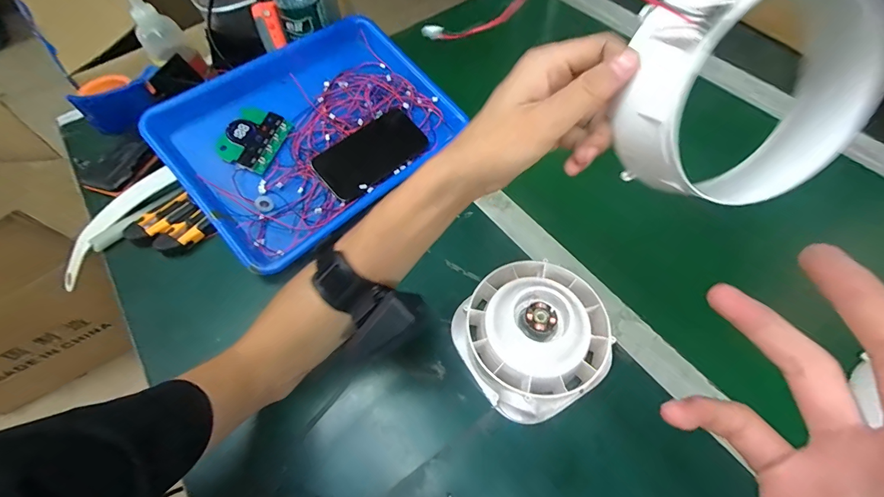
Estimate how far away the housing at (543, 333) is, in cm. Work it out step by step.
Opposite edges: (489, 273), (579, 399)
Actual size ≈ 14.6 cm
Size in pixels = √((579 − 489)² + (399 − 273)²) = 155 px
Focal length ≈ 390 px
Distance = focal length × actual size ÷ size in pixels = 390 × 14.6 ÷ 155 = 36.7 cm
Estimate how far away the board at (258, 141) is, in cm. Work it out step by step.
Opposite edges: (270, 111), (236, 166)
Actual size ≈ 8.2 cm
Size in pixels = √((270 − 236)² + (166 − 111)²) = 65 px
Distance = focal length × actual size ÷ size in pixels = 390 × 8.2 ÷ 65 = 49.2 cm
